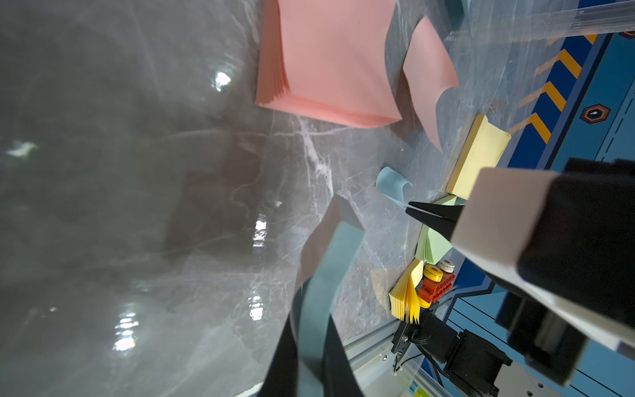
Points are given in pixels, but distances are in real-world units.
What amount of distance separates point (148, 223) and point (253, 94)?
6.6cm

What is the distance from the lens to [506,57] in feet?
1.00

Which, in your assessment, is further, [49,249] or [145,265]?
[145,265]

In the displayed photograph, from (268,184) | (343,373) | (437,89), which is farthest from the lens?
(437,89)

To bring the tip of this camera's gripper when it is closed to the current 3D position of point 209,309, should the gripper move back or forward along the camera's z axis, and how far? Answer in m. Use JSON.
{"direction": "forward", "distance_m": 0.024}

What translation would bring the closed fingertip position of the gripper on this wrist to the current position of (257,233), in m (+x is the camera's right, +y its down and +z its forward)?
(-0.030, -0.031, 0.028)

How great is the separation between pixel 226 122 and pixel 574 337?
191 mm

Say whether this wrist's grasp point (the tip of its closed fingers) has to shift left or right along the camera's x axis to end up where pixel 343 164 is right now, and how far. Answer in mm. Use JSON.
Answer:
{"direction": "right", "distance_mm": 23}

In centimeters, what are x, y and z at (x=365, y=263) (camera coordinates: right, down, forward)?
(5.6, 6.5, 22.4)

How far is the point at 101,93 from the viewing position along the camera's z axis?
2.69 inches

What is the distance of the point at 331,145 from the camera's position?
13.9 centimetres

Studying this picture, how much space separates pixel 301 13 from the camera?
93mm

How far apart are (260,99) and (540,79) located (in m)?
0.72

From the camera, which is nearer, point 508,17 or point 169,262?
point 169,262

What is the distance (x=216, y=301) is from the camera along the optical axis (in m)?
0.12

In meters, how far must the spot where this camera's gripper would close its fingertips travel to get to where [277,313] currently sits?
0.07

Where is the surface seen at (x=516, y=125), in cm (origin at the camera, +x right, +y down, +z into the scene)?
(46.0, -14.5, 49.4)

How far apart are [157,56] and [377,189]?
16.5 cm

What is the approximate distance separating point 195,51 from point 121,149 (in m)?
0.04

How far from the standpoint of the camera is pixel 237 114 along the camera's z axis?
3.79 inches

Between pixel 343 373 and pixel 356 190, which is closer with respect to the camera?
pixel 343 373

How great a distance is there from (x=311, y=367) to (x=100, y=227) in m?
0.08

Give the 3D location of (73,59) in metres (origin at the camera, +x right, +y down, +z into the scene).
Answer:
(-0.067, -0.036, 0.063)

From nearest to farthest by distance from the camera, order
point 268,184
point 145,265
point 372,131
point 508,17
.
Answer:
point 145,265
point 268,184
point 372,131
point 508,17

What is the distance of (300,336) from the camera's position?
0.07 meters

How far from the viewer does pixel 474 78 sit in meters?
0.25

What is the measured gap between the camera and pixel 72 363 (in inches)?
3.38
